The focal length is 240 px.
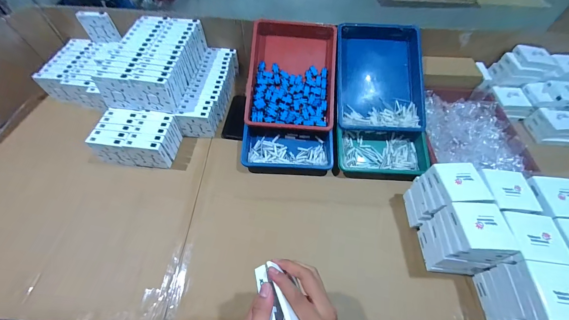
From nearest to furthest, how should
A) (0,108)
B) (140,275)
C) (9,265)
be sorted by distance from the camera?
(140,275) < (9,265) < (0,108)

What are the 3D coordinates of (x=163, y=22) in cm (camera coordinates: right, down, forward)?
(-34.5, -39.2, 68.9)

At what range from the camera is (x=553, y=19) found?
1246mm

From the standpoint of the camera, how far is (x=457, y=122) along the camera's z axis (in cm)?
71.0

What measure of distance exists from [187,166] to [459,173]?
0.629 metres

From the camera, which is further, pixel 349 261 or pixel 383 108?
pixel 383 108

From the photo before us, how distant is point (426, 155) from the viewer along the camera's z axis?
2.085 ft

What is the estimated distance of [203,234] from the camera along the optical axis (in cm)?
56.2

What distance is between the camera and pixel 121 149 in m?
0.579

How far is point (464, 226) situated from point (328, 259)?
0.284 m

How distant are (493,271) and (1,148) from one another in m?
1.226

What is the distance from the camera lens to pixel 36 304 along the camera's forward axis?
0.467 metres

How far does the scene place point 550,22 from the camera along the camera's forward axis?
1.258m

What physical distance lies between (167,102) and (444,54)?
817 millimetres

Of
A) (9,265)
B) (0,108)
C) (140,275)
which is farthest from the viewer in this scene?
(0,108)

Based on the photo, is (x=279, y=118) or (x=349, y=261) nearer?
(x=349, y=261)

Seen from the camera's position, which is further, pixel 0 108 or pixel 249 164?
pixel 0 108

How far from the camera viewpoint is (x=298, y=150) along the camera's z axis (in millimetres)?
661

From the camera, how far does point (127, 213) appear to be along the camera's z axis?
0.588 meters

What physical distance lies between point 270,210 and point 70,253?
1.462 feet

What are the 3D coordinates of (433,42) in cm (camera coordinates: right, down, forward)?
(44.8, -35.3, 72.7)

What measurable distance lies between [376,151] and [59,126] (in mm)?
948

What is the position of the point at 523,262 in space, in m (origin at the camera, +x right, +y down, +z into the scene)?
(0.393, 0.169, 0.398)
